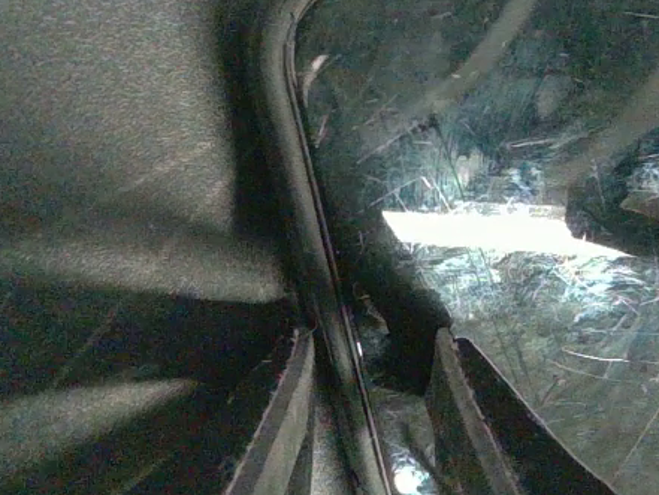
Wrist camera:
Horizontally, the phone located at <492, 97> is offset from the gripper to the right.
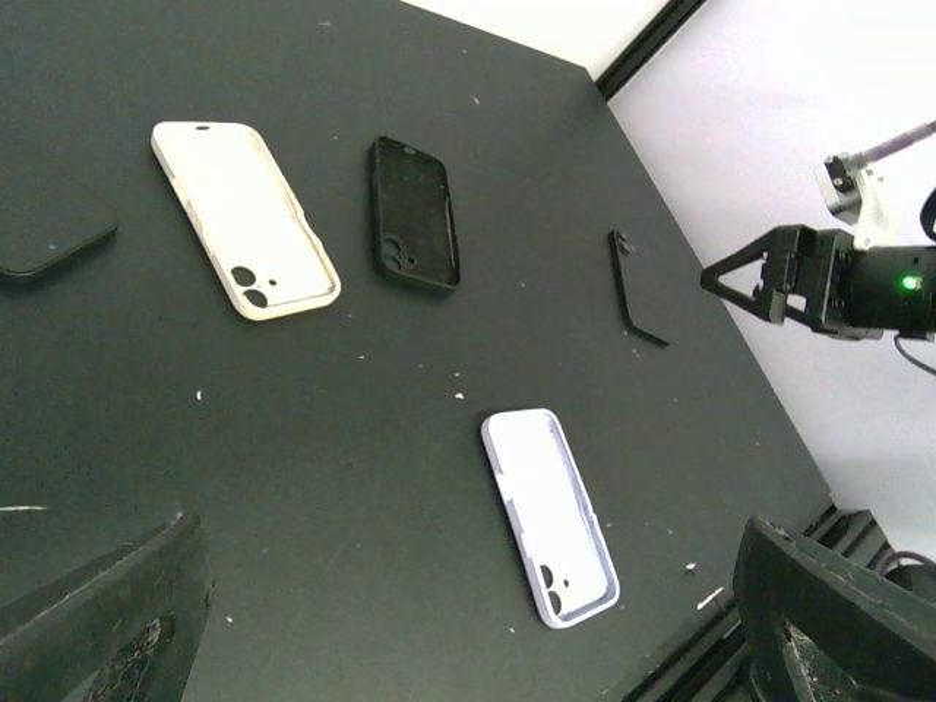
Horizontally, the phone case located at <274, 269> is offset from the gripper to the left.
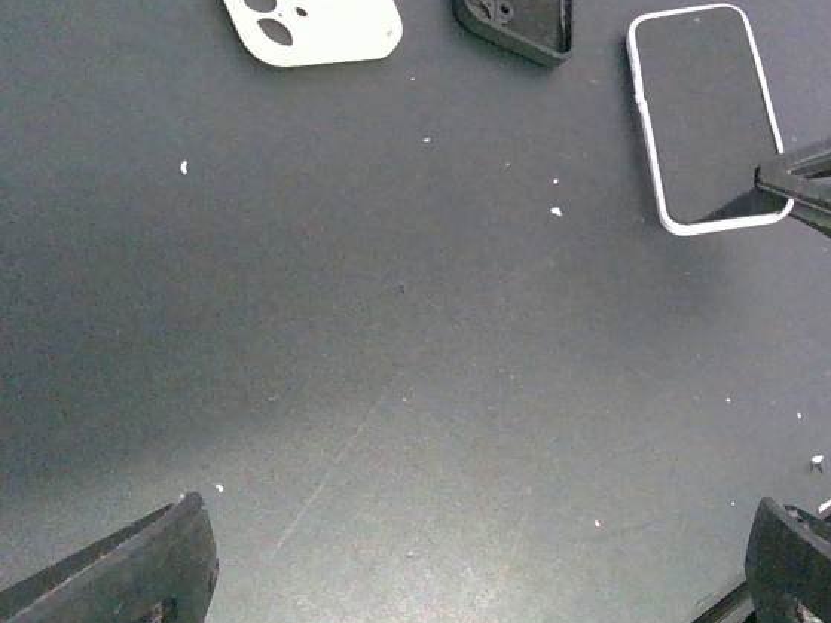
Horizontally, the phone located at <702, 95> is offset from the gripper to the right.
